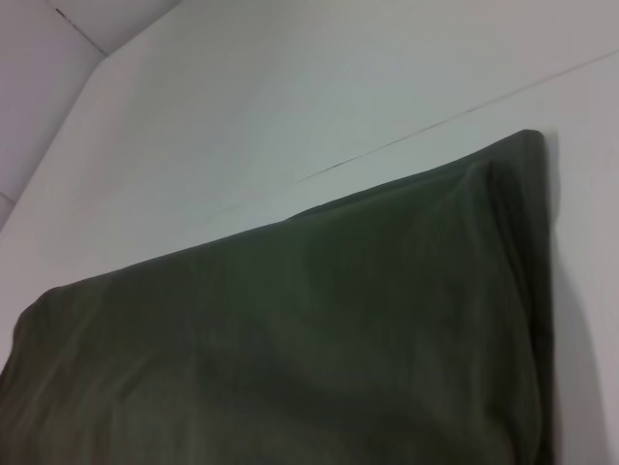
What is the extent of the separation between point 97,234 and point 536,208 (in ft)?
1.726

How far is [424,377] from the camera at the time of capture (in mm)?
290

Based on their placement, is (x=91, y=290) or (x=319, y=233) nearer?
(x=319, y=233)

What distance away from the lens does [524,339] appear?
0.271 meters

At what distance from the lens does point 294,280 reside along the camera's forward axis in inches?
15.65

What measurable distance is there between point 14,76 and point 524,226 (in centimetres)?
103.0

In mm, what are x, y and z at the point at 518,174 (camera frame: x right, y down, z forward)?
(114, -34, 329)

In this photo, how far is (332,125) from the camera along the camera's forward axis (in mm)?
491

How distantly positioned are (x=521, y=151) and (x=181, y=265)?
0.300 m

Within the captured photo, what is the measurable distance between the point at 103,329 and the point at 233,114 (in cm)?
25.9

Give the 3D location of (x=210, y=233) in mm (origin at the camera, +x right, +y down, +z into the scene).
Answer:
(-92, -2, 516)

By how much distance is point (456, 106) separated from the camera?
40.3 cm

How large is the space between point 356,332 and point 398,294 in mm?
33

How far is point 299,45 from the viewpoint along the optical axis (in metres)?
0.629

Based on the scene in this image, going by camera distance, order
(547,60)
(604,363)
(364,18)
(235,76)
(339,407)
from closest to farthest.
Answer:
(604,363) < (339,407) < (547,60) < (364,18) < (235,76)

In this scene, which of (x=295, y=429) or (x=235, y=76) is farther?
(x=235, y=76)

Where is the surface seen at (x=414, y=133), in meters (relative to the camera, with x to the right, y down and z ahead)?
(0.070, -0.072, 0.415)

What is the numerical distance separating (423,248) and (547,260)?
2.79 inches

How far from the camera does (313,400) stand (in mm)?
324

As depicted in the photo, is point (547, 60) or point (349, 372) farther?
point (547, 60)

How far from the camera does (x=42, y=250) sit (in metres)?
0.780

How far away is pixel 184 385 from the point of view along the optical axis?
0.410m

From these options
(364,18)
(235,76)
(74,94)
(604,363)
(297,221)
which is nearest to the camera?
(604,363)
